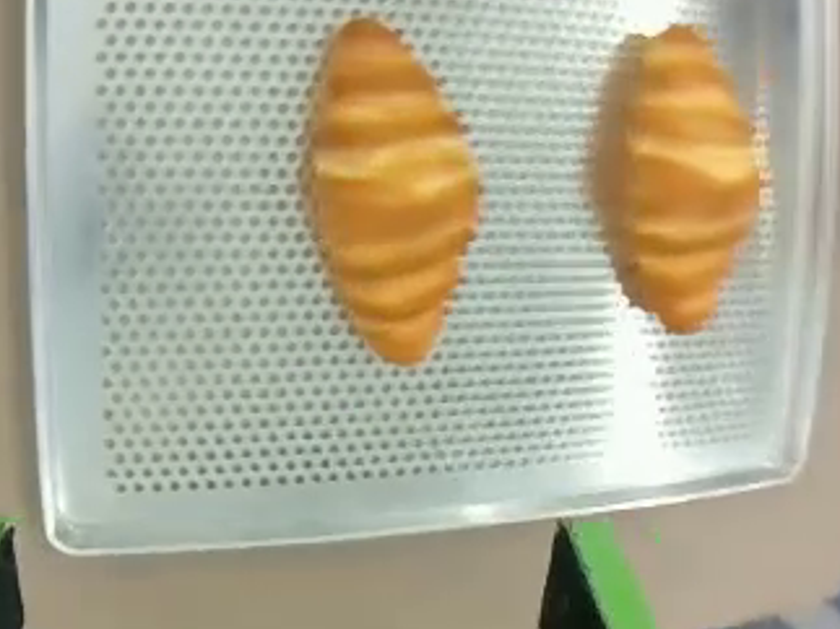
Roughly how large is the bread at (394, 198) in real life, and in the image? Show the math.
Actual size ~ 13.8 cm
Endpoints: (345, 24), (435, 341)
Size in the image = sqrt((435 - 345)**2 + (341 - 24)**2) = 330 px
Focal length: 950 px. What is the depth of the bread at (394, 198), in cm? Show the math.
Depth = focal length * actual size / size in the image = 950 * 13.8 / 330 = 39.7 cm
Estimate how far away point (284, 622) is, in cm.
43.8
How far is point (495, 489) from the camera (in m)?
0.445
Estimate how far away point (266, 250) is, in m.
0.406
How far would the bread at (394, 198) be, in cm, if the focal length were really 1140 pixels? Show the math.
Depth = focal length * actual size / size in the image = 1140 * 13.8 / 330 = 47.7 cm
